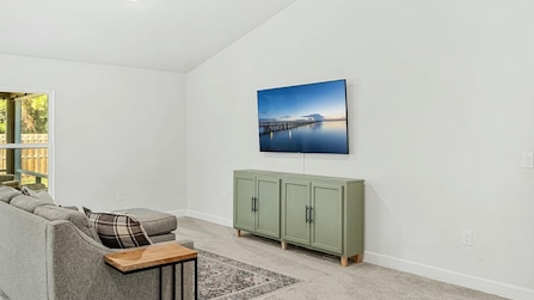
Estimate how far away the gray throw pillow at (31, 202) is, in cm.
330.5
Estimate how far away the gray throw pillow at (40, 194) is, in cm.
386.0
